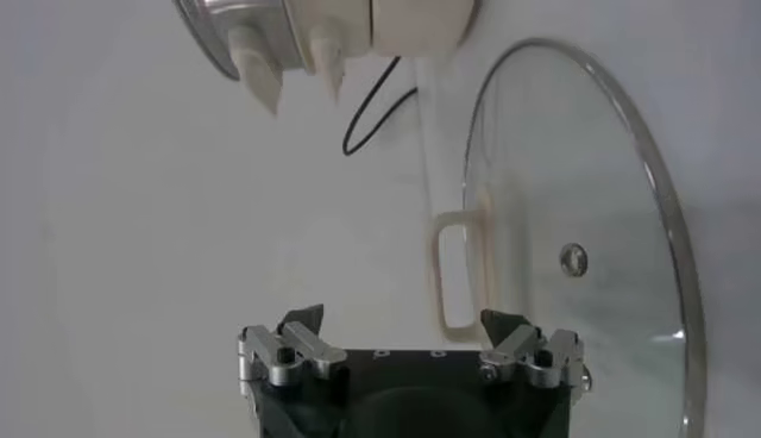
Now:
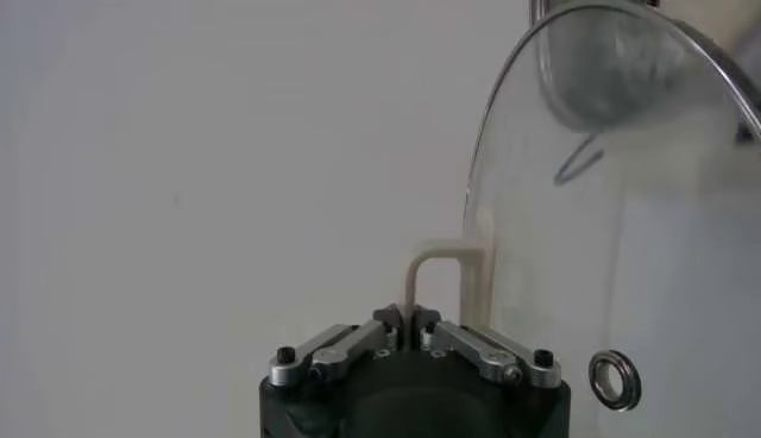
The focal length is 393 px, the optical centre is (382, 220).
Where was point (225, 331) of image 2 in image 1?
[97, 344]
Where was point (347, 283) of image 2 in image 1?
[199, 280]
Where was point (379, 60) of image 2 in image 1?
[193, 91]
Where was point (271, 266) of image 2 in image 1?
[131, 277]
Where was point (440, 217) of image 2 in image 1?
[265, 207]
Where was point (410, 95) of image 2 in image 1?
[222, 114]
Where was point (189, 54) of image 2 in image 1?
[40, 113]
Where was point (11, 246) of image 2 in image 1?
out of view
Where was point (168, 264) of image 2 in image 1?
[39, 293]
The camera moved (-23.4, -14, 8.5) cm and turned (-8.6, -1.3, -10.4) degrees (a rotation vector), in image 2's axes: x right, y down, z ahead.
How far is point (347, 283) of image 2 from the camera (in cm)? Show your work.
Same point in image 1: (199, 280)
Lens distortion: small
Without the rotation = (199, 280) rotated by (8.6, 1.3, 10.4) degrees = (208, 188)
Parallax in x = 208 − 347 = -139 px
Pixels from centre = 208 − 382 = -174 px
Depth = (focal length × move right − pixels from centre × move ahead) / parallax = (393 × (-23.4) − (-174) × 8.5) / (-139) = (-9196.2 − (-1479)) / (-139) = -7717.2 / (-139) = 55.5 cm
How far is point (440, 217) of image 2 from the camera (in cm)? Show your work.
Same point in image 1: (265, 207)
Lens distortion: small
Without the rotation = (265, 207) rotated by (8.6, 1.3, 10.4) degrees = (282, 127)
Parallax in x = 282 − 440 = -158 px
Pixels from centre = 282 − 382 = -100 px
Depth = (focal length × move right − pixels from centre × move ahead) / parallax = (393 × (-23.4) − (-100) × 8.5) / (-158) = (-9196.2 − (-850)) / (-158) = -8346.2 / (-158) = 52.8 cm
